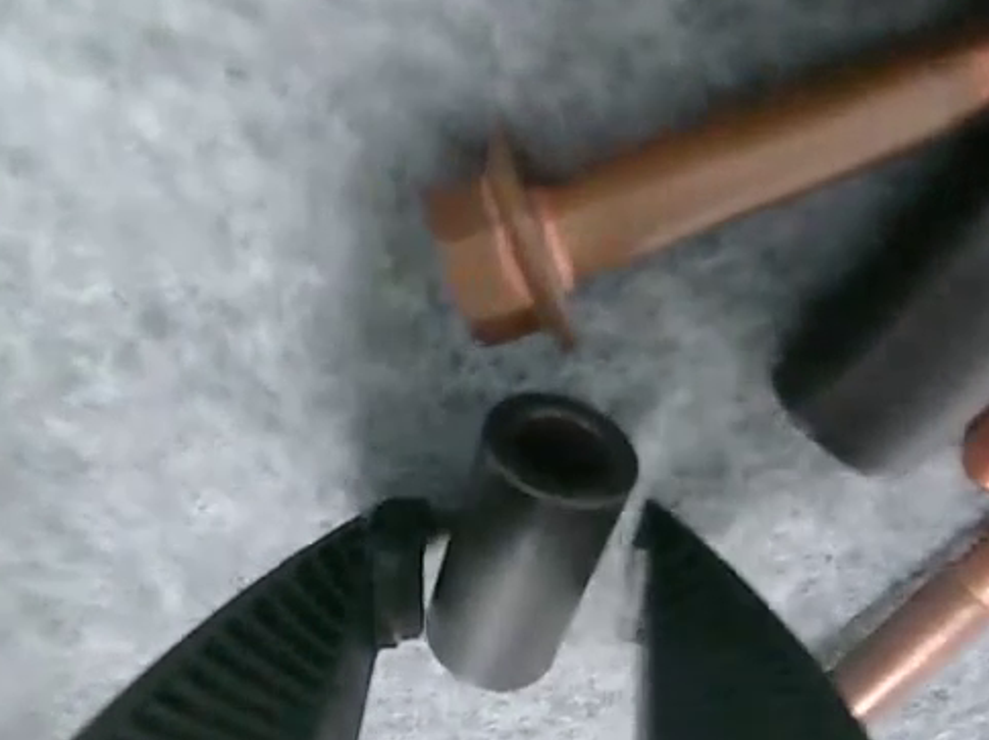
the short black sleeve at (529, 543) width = 17 millimeters
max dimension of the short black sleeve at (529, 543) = 38 millimeters
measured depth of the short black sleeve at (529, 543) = 100 millimeters
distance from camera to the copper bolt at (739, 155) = 80 millimeters
